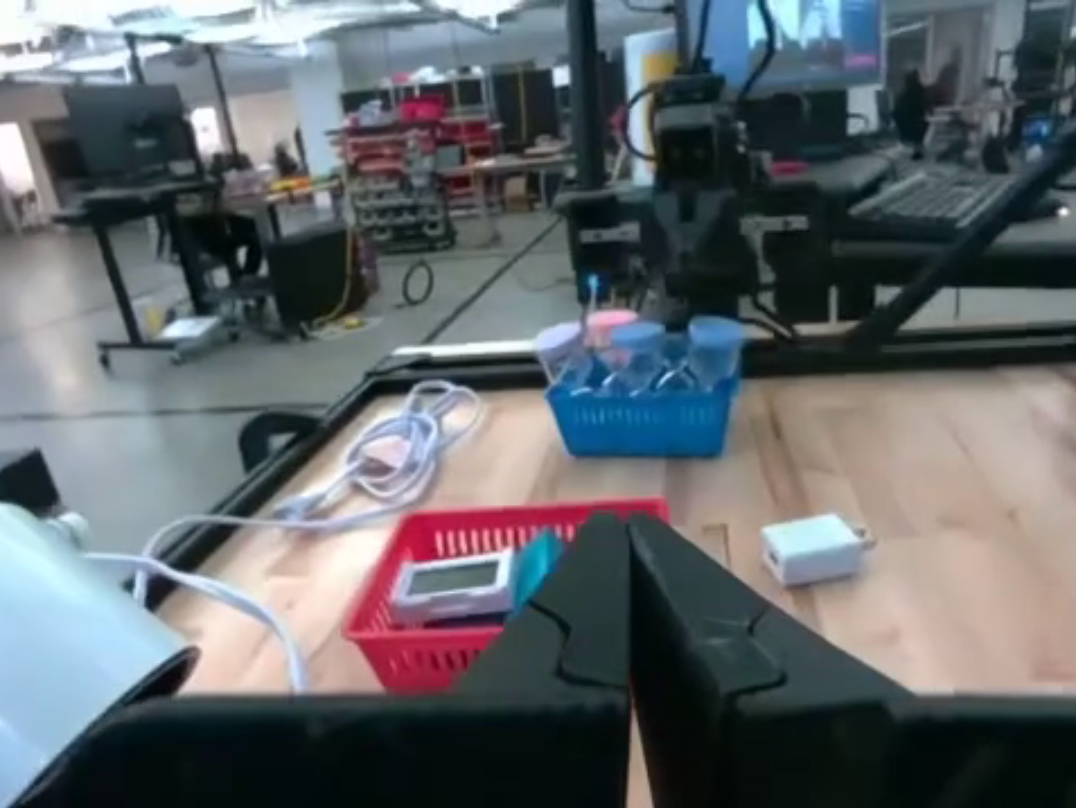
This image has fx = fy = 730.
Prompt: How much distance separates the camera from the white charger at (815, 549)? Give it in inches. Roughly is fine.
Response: approx. 16 in

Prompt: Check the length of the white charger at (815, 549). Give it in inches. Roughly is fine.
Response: approx. 2 in

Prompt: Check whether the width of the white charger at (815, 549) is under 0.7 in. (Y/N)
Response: N

